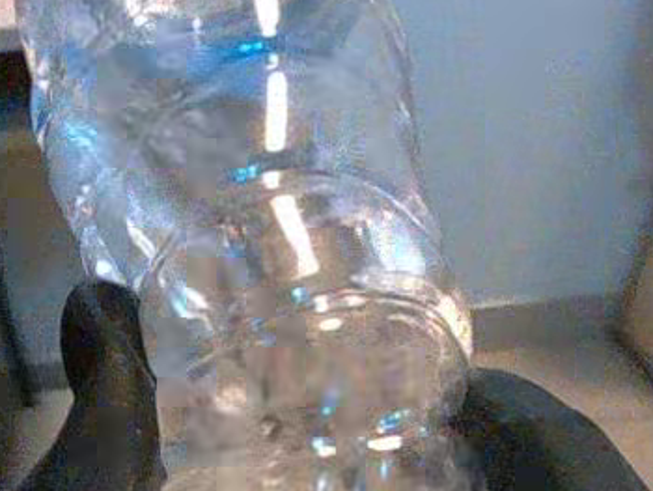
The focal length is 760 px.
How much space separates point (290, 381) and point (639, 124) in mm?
1069

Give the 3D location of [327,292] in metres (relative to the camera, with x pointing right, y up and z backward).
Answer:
(0.000, -0.006, -0.091)

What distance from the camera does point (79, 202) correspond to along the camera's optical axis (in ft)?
0.358

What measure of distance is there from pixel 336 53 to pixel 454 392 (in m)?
0.052

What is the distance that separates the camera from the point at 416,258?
3.84 inches

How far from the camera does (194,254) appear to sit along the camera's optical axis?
97mm

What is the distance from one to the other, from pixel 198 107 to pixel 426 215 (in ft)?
0.113

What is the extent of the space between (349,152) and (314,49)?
0.017 meters

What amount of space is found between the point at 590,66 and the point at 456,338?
0.984 meters

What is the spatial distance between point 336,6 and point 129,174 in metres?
0.040

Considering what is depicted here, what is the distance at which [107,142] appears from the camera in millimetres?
107

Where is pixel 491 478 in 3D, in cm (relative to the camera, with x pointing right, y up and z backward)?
(1.8, -2.6, -8.4)

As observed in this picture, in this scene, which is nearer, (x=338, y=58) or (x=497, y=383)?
(x=497, y=383)

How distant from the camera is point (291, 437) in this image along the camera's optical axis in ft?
0.298

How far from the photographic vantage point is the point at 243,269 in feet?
0.308

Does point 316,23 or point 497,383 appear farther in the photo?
point 316,23

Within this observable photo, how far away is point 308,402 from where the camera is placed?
0.090m

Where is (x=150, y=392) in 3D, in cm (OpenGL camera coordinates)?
(-2.1, -1.8, -8.8)

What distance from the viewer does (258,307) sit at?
0.092 meters

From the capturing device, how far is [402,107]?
11.7 centimetres
